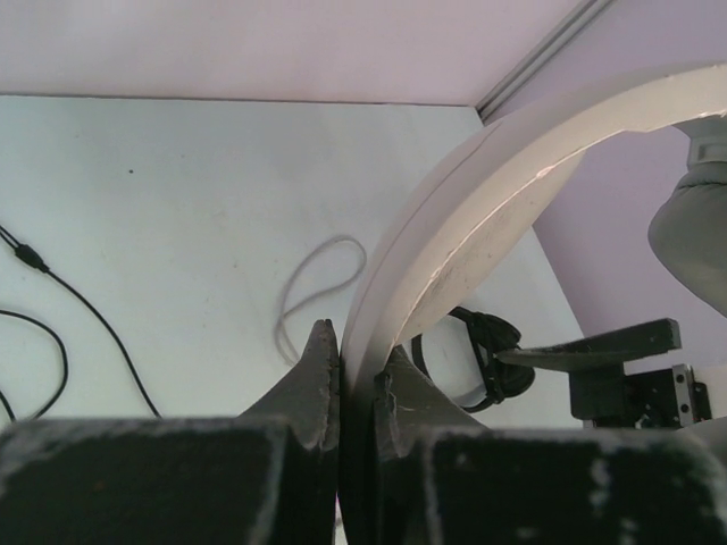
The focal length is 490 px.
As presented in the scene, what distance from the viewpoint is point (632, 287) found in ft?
2.726

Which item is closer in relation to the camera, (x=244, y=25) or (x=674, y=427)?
(x=674, y=427)

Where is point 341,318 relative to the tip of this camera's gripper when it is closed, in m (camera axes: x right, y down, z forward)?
(-0.028, 0.043, 0.495)

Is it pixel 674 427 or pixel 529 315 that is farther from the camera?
pixel 529 315

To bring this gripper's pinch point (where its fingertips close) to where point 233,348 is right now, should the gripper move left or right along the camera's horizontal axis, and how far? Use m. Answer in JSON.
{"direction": "left", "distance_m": 0.148}

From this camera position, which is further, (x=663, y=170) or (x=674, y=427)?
(x=663, y=170)

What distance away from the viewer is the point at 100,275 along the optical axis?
1.714 ft

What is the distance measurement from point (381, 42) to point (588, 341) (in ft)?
1.755

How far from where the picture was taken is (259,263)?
0.618m

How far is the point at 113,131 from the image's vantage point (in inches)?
23.29

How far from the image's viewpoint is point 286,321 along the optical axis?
0.606m

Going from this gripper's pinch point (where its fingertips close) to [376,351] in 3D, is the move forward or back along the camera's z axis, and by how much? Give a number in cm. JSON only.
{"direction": "back", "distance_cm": 5.0}

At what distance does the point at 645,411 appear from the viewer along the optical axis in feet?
1.160

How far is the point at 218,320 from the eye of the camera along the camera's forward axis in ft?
1.854

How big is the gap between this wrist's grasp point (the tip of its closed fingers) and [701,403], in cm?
30.1

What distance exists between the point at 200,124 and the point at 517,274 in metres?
0.561

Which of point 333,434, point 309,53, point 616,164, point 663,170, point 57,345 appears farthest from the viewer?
point 616,164

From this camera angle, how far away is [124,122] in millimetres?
604

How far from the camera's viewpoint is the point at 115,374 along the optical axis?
1.618ft

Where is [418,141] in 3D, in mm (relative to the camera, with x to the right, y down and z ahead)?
(97, -230, 857)

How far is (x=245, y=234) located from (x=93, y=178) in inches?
7.16

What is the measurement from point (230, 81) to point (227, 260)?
25.6 cm

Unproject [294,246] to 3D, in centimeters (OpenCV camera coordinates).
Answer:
(-9.1, -3.4, 65.3)

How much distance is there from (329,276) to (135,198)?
257 millimetres

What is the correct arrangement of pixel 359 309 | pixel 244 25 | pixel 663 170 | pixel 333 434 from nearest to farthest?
pixel 333 434 < pixel 359 309 < pixel 244 25 < pixel 663 170

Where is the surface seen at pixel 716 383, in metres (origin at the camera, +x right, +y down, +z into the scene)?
(0.237, 0.074, 0.322)

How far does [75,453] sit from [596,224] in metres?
0.941
